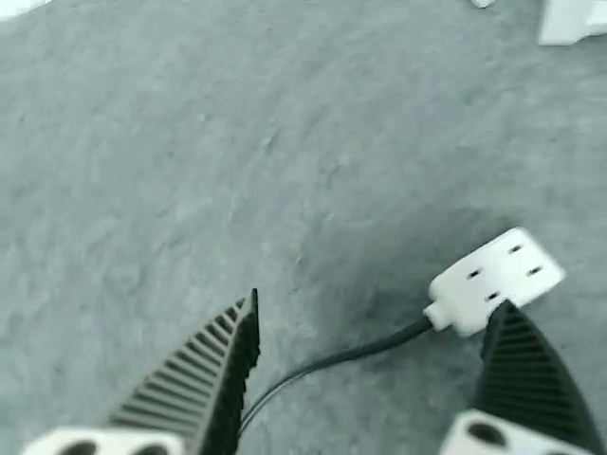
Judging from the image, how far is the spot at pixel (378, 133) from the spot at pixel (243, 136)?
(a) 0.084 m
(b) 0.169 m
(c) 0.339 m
a
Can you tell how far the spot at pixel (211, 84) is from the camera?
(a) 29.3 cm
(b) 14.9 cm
a
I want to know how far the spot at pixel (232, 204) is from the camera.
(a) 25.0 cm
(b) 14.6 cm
a
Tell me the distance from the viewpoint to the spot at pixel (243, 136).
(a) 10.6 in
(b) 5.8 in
a
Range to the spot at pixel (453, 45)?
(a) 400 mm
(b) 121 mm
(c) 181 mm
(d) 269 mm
d
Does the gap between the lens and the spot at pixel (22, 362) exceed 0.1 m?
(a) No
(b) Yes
b
